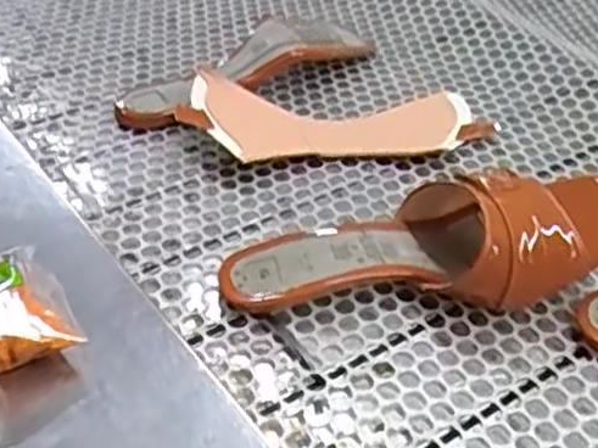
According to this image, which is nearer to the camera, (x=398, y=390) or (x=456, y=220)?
(x=398, y=390)

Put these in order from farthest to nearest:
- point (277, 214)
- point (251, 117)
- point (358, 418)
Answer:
point (251, 117) → point (277, 214) → point (358, 418)

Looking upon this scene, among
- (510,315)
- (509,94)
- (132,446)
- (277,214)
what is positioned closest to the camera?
(132,446)

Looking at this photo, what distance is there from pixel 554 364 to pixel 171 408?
21.5 centimetres

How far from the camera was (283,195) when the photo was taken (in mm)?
577

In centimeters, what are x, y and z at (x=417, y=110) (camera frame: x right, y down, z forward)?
(9.4, -9.1, 66.1)

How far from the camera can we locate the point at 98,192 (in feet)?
1.891

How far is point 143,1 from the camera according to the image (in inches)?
32.14

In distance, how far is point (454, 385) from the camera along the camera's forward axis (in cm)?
44.7

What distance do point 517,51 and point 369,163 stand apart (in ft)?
0.695

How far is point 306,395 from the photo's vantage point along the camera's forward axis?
0.439 meters

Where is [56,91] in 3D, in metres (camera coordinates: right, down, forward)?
(-0.198, -0.108, 0.672)

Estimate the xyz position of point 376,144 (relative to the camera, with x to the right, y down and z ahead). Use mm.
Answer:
(58, -59, 617)

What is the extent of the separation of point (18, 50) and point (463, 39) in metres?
0.397

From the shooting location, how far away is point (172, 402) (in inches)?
15.91

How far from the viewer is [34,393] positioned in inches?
16.20

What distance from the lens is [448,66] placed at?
2.360 ft

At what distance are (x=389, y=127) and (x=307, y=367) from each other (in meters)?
0.249

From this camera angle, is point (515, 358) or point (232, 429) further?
point (515, 358)

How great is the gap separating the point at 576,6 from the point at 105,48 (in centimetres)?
45.1

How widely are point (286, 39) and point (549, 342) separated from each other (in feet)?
1.080

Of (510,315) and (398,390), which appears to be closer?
(398,390)

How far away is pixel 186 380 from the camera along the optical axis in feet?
1.359
